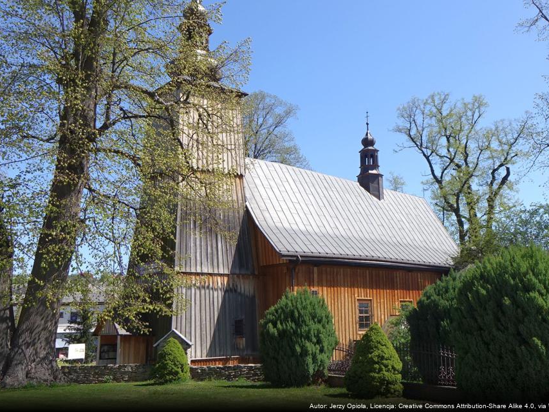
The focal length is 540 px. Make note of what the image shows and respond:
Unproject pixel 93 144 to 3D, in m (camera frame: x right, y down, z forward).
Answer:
(-4.68, -1.58, 13.85)

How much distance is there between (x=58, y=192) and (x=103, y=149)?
1.66 m

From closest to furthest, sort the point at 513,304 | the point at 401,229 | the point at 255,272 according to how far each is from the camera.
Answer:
the point at 513,304 < the point at 255,272 < the point at 401,229

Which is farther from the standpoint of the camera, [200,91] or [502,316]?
[200,91]

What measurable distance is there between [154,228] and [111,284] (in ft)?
7.49

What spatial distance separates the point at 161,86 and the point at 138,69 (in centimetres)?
94

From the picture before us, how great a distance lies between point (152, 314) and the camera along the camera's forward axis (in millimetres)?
18182

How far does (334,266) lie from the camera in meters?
19.9

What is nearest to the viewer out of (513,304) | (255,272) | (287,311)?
(513,304)

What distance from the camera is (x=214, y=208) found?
18.5 m

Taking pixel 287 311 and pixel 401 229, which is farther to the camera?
pixel 401 229

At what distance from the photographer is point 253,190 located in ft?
69.6

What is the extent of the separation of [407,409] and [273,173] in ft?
47.0

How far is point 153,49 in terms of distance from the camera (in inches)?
596

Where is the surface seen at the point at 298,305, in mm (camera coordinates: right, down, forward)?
(648, 2642, 14327)

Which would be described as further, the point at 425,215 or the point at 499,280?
the point at 425,215

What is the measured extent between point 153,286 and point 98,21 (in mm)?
7337

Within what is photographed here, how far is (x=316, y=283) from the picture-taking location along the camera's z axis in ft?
62.8

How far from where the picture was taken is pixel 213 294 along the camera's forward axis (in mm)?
18201

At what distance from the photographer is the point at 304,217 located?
71.2ft

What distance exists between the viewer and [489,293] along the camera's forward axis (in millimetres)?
10091

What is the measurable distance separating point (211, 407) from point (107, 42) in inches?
376

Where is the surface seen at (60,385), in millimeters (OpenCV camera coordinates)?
(-5456, 4592, 13709)
